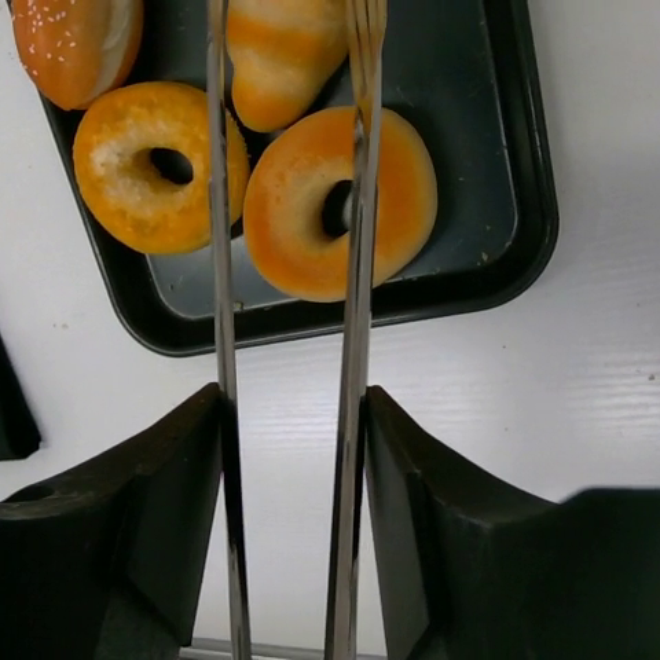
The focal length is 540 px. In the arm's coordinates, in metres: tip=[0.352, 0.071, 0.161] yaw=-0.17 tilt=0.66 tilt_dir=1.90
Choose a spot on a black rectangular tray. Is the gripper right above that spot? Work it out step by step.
Black rectangular tray: at (495, 180)
Where the gripper would land: (399, 290)
Gap right in the image ≈ 0.041 m
Gap up in the image ≈ 0.053 m
Image right, in the arm's axes = (cos(yaw), sin(yaw)) = (cos(-0.17), sin(-0.17)) = (0.986, -0.169)
Image up, in the arm's axes = (-sin(yaw), cos(yaw)) = (0.169, 0.986)
Move = gap right × image right + gap up × image up = 0.041 × (0.986, -0.169) + 0.053 × (0.169, 0.986) = (0.049, 0.045) m
Target = tip + move = (0.352, 0.071) + (0.049, 0.045) = (0.401, 0.116) m
Distance to move = √(0.049² + 0.045²) = 0.067 m
Lined up (within 0.02 m)? 0.067 ≥ 0.02, so no
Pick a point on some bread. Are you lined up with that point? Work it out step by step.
Bread: at (282, 57)
Where the gripper would land: (399, 290)
Gap right in the image ≈ -0.051 m
Gap up in the image ≈ 0.104 m
Image right, in the arm's axes = (cos(yaw), sin(yaw)) = (cos(-0.17), sin(-0.17)) = (0.986, -0.169)
Image up, in the arm's axes = (-sin(yaw), cos(yaw)) = (0.169, 0.986)
Move = gap right × image right + gap up × image up = -0.051 × (0.986, -0.169) + 0.104 × (0.169, 0.986) = (-0.033, 0.111) m
Target = tip + move = (0.352, 0.071) + (-0.033, 0.111) = (0.319, 0.182) m
Distance to move = √((-0.033)² + 0.111²) = 0.116 m
Lined up (within 0.02 m)? 0.116 ≥ 0.02, so no
